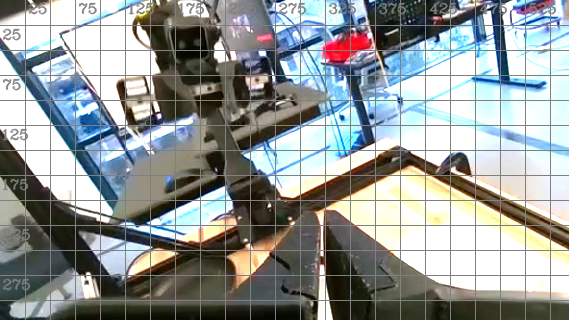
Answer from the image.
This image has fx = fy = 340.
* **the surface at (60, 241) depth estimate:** 2.1 feet
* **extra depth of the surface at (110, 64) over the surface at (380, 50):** 1.8 feet
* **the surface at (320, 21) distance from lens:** 12.0 feet
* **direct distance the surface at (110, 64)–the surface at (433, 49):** 11.7 feet
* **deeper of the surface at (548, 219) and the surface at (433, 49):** the surface at (433, 49)
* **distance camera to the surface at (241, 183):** 2.3 feet
